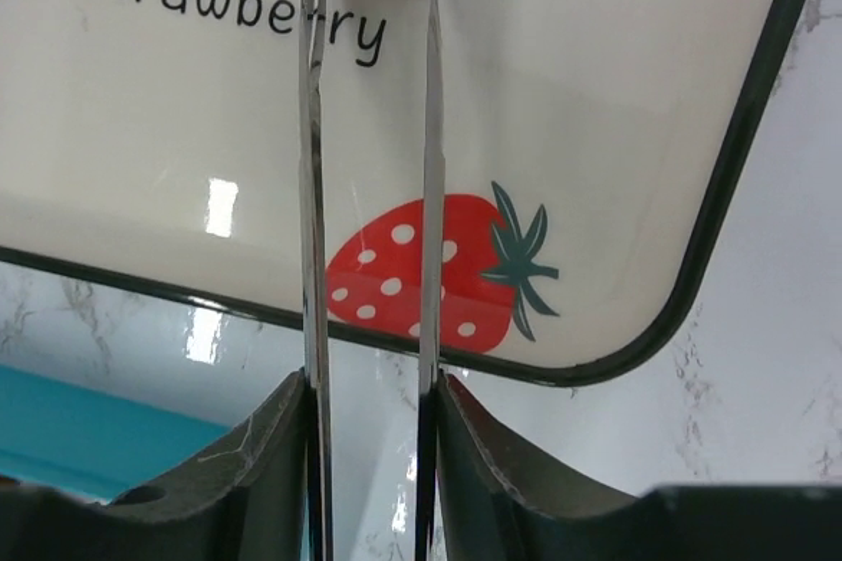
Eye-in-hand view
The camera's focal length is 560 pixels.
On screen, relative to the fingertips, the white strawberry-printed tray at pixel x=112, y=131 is higher.
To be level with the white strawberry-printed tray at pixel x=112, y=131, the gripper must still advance 0.102 m.
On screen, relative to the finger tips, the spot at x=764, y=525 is lower.
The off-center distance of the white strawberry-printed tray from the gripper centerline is 0.095 m to the left.
